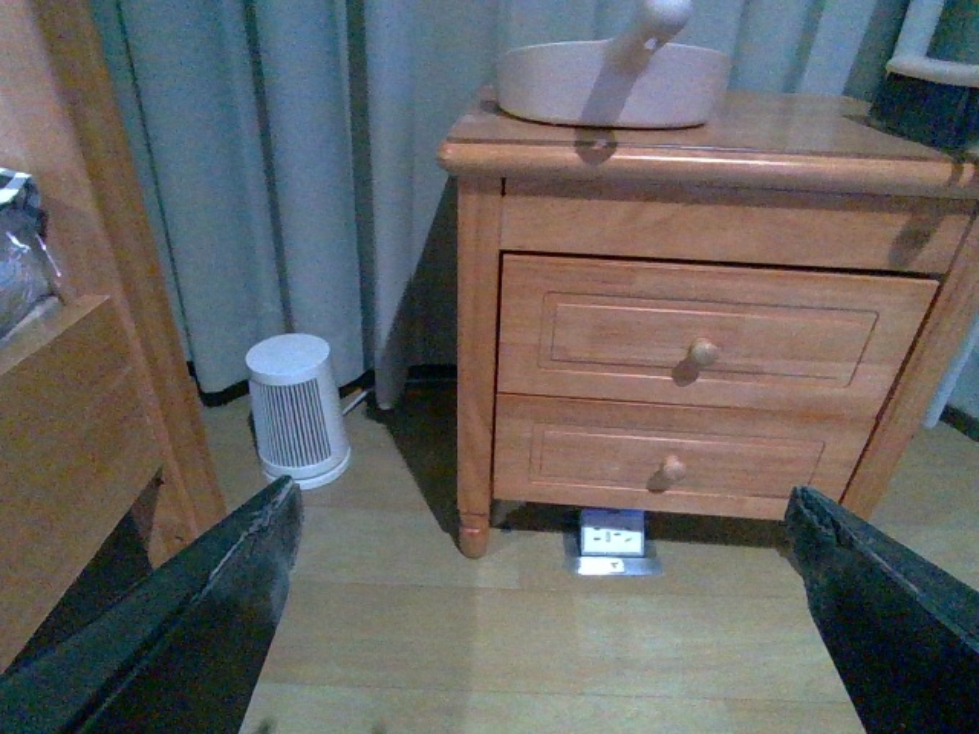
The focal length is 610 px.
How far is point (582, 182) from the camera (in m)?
0.50
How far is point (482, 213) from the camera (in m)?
0.52
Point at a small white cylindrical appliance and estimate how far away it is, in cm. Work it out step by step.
Location: (300, 435)
Opposite edges: (280, 335), (312, 486)
Size in pixels = sqrt((312 - 280)**2 + (486 - 335)**2) = 154 px
True size ~ 22.0 cm
Distance from the camera = focal length * true size / size in pixels = 610 * 22.0 / 154 = 87.1 cm
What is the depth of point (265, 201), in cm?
85.3
